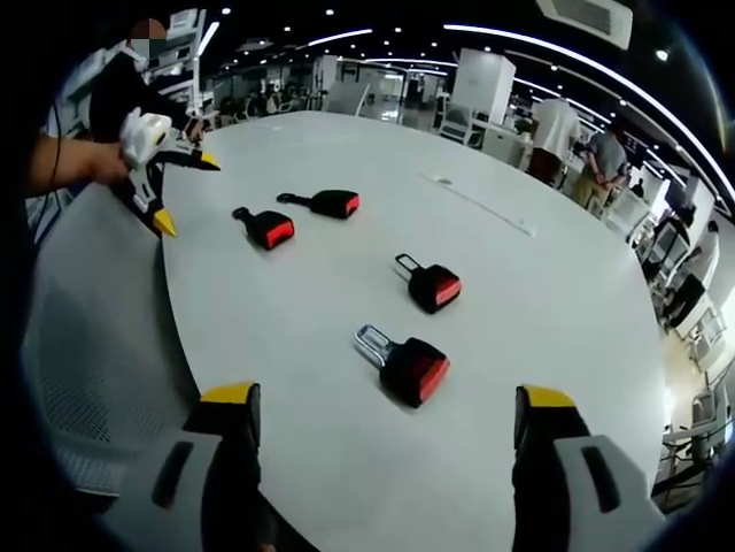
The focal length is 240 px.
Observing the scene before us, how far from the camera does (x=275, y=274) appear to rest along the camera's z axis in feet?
0.924

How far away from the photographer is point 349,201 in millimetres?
365

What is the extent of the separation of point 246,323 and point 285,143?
0.769 m

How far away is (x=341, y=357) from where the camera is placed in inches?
8.55

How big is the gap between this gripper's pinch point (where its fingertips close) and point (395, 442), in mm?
80

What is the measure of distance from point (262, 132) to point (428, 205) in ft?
3.187

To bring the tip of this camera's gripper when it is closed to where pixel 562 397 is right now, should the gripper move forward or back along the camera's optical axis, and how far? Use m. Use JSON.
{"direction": "back", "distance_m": 0.048}

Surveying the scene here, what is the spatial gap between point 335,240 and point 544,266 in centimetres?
36.0

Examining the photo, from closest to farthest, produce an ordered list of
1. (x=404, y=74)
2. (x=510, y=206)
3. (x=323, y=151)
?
(x=510, y=206), (x=323, y=151), (x=404, y=74)

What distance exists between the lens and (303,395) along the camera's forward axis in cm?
18.7

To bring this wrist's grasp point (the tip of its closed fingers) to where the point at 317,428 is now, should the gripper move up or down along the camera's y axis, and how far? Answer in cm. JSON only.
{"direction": "down", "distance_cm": 5.8}

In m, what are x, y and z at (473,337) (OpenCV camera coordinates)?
(0.106, 0.062, 0.245)

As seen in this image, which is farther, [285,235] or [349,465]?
[285,235]

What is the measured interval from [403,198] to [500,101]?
16.222 ft

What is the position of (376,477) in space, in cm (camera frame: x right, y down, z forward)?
(0.0, 15.2, 14.2)

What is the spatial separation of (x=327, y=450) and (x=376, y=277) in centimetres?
19.9

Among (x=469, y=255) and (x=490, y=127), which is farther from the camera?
(x=490, y=127)

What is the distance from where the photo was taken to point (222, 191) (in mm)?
442

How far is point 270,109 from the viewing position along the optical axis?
153.96 inches

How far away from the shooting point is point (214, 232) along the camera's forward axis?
0.333 metres

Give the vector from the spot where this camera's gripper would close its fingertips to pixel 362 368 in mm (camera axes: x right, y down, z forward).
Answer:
(-17, 18, 86)

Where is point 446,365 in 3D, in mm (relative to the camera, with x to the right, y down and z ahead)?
(59, 72, 193)

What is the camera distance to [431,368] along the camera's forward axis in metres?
0.186

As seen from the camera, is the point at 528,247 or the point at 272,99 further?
the point at 272,99

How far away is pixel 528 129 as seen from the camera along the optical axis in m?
2.282

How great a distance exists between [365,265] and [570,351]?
11.89 inches

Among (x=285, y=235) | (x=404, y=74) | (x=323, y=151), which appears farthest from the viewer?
(x=404, y=74)
